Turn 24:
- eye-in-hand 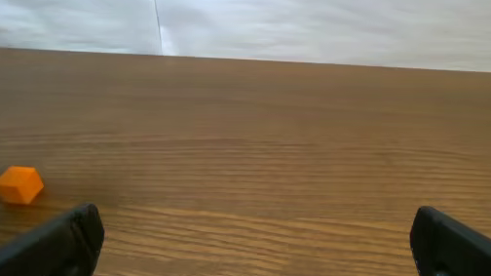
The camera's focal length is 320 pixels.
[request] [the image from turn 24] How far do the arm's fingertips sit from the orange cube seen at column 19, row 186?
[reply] 32 cm
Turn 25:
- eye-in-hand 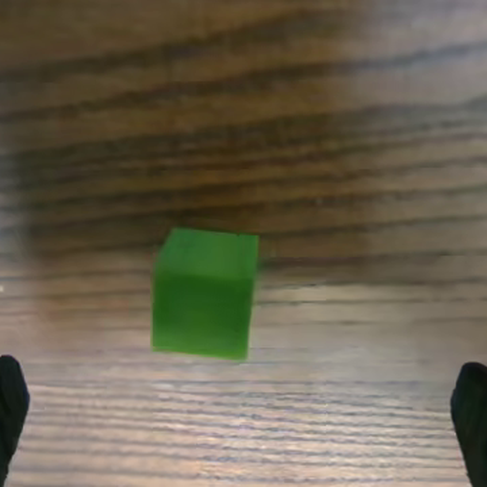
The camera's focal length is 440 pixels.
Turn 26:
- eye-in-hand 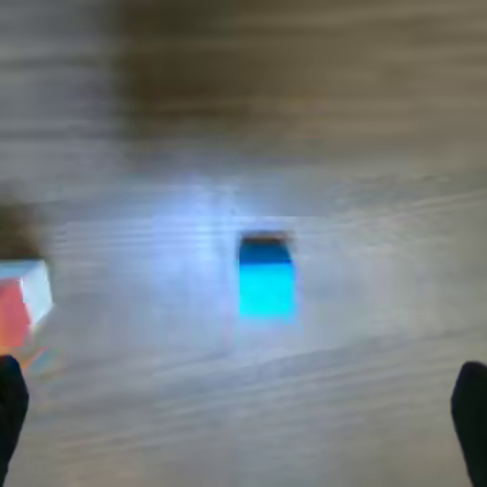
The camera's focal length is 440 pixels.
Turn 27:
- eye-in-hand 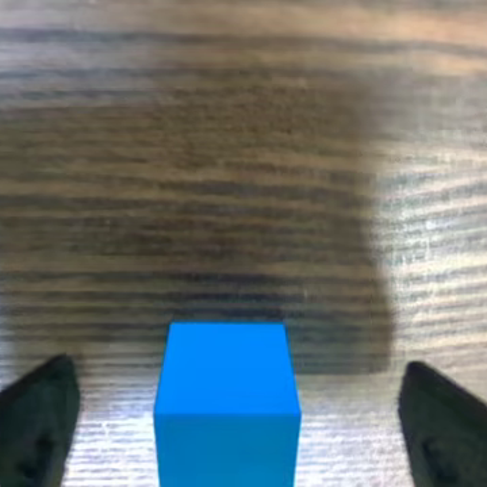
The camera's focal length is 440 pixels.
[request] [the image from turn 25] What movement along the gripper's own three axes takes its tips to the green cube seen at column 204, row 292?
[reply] 1 cm to the left, 1 cm up and 2 cm forward
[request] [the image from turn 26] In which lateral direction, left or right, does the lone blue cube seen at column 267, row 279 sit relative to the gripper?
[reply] right
